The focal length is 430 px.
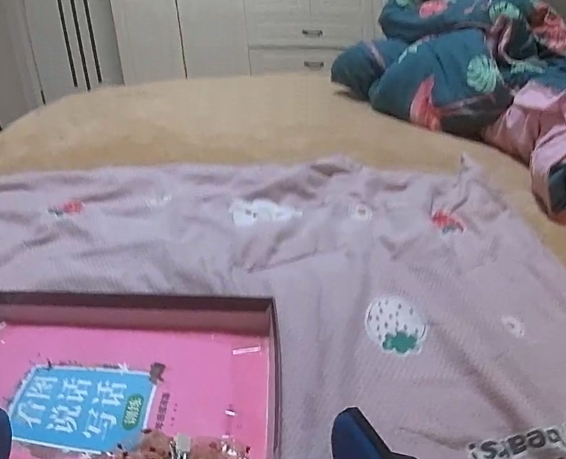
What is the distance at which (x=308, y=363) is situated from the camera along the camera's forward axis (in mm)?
350

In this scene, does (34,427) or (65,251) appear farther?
(65,251)

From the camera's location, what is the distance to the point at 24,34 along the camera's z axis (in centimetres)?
267.7

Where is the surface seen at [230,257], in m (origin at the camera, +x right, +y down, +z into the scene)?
(-0.060, 0.032, 0.482)

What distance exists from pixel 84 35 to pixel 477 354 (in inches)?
132.99

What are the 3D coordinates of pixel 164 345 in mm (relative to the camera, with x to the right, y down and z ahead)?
(-108, 107, 369)

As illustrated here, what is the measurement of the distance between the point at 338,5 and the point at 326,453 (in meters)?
2.662

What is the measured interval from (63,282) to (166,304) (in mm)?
147

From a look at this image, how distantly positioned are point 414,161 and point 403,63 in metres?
0.423

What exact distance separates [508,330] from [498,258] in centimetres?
14.7

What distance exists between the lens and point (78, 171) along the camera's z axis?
0.708 m

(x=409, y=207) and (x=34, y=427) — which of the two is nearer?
(x=34, y=427)

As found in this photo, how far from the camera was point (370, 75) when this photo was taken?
4.148 feet

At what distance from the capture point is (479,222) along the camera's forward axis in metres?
0.585

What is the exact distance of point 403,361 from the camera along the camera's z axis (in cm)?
35.4

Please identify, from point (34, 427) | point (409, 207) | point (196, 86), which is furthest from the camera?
point (196, 86)

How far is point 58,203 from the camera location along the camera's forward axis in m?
0.595

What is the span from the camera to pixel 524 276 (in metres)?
0.474

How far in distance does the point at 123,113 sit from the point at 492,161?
3.311ft

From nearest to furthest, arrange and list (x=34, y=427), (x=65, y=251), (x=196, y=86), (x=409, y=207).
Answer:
(x=34, y=427)
(x=65, y=251)
(x=409, y=207)
(x=196, y=86)

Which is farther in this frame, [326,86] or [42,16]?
[42,16]

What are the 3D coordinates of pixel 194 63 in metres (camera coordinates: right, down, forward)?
(-0.502, -1.058, 2.508)

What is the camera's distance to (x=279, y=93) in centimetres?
136.1
